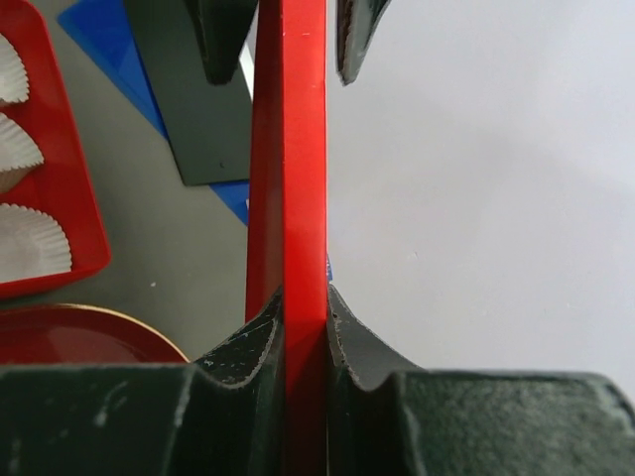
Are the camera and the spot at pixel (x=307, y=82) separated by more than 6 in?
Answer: No
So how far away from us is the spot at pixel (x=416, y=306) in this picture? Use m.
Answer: 0.705 m
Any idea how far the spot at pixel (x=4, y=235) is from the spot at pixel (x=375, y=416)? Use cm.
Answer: 29.8 cm
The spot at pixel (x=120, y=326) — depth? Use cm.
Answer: 30.9 cm
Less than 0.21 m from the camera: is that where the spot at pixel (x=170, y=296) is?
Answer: No
